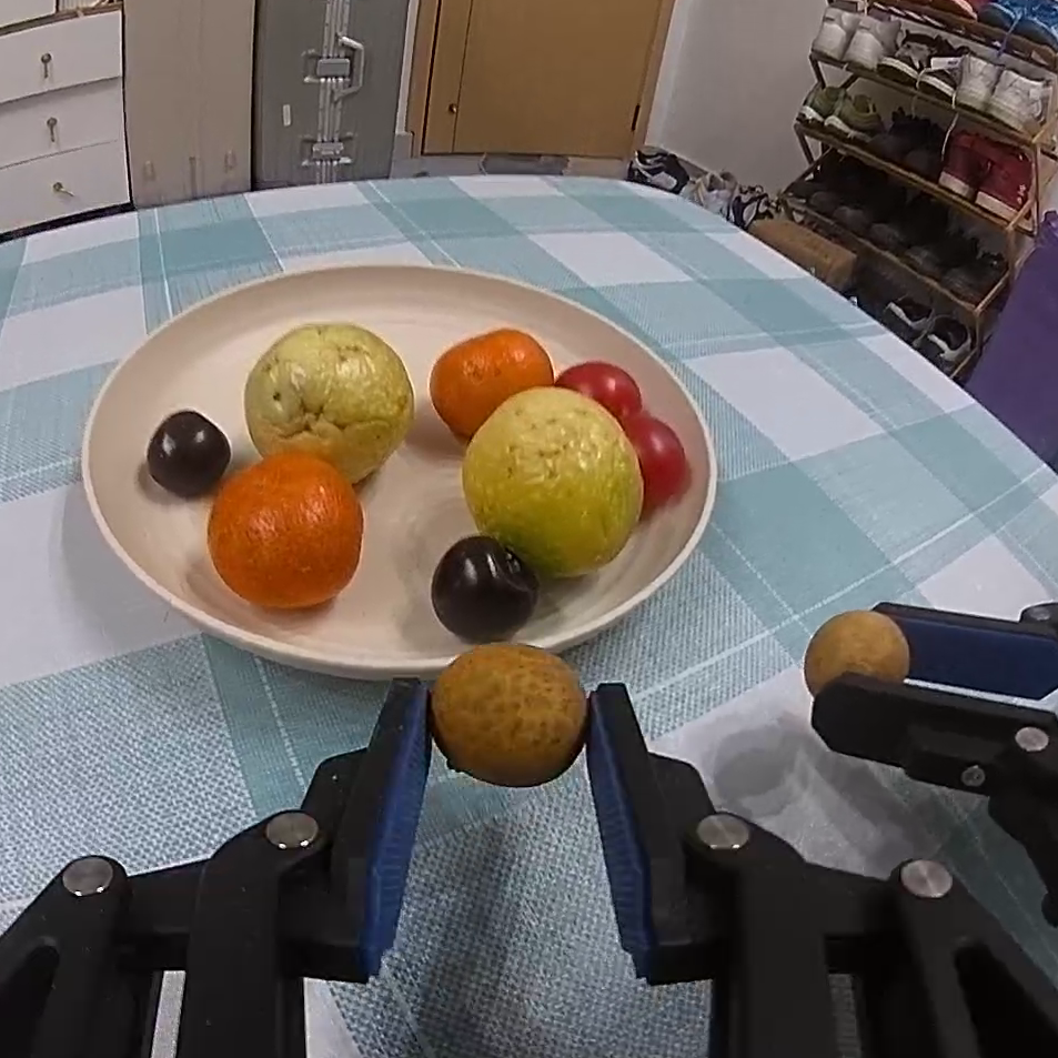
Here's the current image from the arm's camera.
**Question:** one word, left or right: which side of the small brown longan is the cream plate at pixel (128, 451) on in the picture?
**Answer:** left

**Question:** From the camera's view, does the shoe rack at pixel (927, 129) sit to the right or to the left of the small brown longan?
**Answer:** right

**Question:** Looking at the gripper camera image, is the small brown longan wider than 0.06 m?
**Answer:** No.

